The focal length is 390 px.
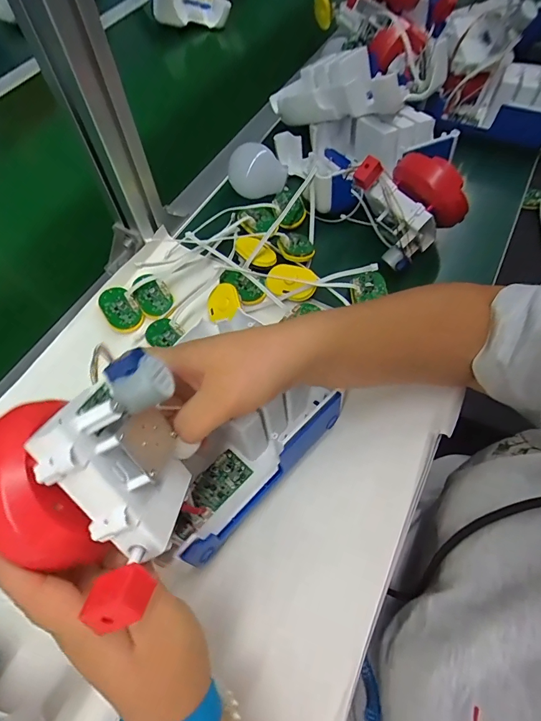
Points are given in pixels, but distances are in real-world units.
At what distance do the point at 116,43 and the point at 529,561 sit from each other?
1054mm

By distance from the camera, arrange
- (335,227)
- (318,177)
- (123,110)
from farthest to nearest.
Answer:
(335,227), (318,177), (123,110)

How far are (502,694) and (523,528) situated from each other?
3.33 inches

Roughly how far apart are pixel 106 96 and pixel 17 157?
65.3 cm

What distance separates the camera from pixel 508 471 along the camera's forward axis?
26.1 centimetres

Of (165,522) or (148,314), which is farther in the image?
(148,314)

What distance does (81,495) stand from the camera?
0.584 ft

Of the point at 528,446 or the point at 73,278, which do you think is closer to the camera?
the point at 528,446

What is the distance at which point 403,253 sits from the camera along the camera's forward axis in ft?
1.318

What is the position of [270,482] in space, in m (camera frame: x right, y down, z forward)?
(0.000, 0.094, 0.295)

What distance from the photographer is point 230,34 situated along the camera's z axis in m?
0.816

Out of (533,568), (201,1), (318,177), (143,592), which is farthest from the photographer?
(201,1)

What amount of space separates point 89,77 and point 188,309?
0.201 m

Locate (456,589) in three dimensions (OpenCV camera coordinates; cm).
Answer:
(12.0, 14.8, 24.9)

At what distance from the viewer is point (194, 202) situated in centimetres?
48.4

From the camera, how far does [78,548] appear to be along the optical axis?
7.11 inches

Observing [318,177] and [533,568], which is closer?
[533,568]

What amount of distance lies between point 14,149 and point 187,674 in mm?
954

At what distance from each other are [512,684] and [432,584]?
83 millimetres

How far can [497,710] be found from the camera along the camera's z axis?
0.194m

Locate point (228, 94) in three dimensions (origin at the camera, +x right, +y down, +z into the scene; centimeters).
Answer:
(-9.6, -60.7, 87.8)

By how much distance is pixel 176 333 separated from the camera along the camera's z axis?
1.248 feet

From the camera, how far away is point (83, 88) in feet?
0.952
